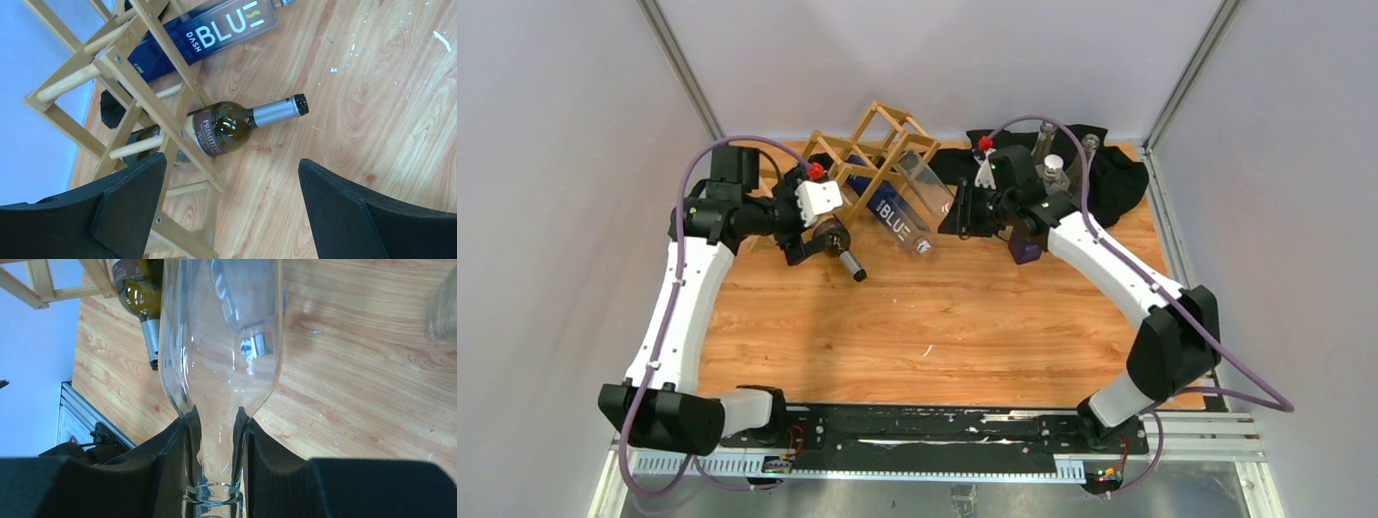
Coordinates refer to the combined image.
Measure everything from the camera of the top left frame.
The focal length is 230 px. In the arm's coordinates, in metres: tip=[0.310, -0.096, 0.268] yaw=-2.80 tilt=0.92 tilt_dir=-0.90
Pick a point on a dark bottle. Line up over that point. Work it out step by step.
Dark bottle: pixel (226, 124)
Spot straight below the gripper: (293, 142)
Offset right in the picture ≈ -0.069 m
Offset up in the picture ≈ 0.026 m
Picture right, in the arm's axes = (cos(yaw), sin(yaw)) = (cos(-2.80), sin(-2.80)) = (-0.942, -0.335)
Picture up, in the arm's axes = (-sin(yaw), cos(yaw)) = (0.335, -0.942)
Move = offset right × picture right + offset up × picture up = -0.069 × (-0.942, -0.335) + 0.026 × (0.335, -0.942) = (0.074, -0.001) m
Target = tip + move = (0.310, -0.096) + (0.074, -0.001) = (0.384, -0.097) m
Distance to move = √(0.074² + (-0.001)²) = 0.074 m
Lined up to begin with (within 0.02 m)? 0.074 ≥ 0.02, so no
